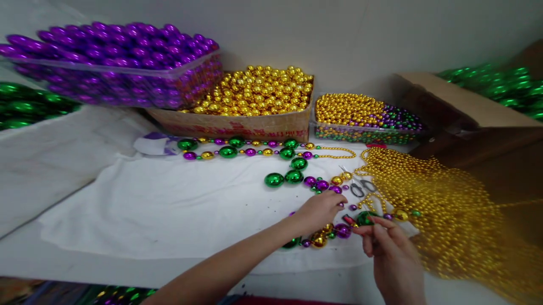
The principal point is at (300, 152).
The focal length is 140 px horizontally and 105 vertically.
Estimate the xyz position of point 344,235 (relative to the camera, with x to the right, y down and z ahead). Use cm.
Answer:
(10.0, 25.1, 31.0)

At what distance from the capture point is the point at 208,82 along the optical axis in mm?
478

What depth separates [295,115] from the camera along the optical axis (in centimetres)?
41.0

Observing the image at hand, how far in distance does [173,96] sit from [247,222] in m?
0.468

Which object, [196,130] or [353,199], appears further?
[196,130]

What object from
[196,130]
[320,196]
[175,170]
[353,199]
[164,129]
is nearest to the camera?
[320,196]

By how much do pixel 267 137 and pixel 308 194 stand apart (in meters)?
0.305

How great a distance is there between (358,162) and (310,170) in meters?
0.181

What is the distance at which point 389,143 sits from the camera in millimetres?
570

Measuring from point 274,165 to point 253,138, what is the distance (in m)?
0.171

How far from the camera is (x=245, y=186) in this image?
40.8cm

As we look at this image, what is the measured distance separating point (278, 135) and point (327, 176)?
0.252 m

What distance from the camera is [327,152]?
0.523 meters

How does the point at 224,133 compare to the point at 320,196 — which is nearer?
the point at 320,196

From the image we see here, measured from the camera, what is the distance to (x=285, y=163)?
1.538ft

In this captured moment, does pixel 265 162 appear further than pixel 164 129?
No

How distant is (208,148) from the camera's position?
525mm

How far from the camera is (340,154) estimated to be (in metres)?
0.518

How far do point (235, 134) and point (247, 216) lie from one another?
35.8 cm

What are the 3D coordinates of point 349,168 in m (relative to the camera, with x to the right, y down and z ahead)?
(0.170, 0.074, 0.468)

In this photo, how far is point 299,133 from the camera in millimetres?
488

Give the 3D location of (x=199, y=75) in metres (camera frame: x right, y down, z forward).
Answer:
(-0.307, -0.313, 0.415)

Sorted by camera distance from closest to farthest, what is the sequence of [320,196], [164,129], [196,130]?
[320,196], [196,130], [164,129]
